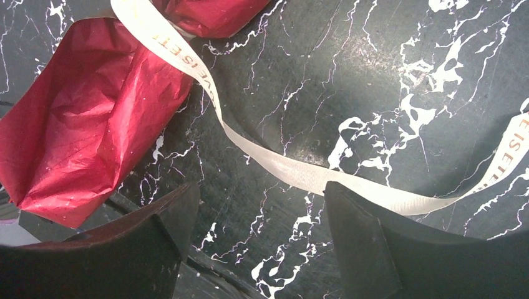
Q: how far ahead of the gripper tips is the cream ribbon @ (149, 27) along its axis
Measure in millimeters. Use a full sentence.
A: The remaining forward travel before the fingers are even with the cream ribbon @ (149, 27) is 102 mm.
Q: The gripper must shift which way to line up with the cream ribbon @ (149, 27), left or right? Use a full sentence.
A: The lateral correction needed for the cream ribbon @ (149, 27) is to the left.
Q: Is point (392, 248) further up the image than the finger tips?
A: No.
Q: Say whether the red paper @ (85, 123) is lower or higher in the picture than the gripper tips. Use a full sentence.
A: The red paper @ (85, 123) is higher in the picture.
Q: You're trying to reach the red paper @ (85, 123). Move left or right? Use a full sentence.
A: To center on the red paper @ (85, 123), the arm must translate left.
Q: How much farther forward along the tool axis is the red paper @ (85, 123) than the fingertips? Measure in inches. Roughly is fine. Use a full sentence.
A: The axial distance from the jaws to the red paper @ (85, 123) is 3 in.
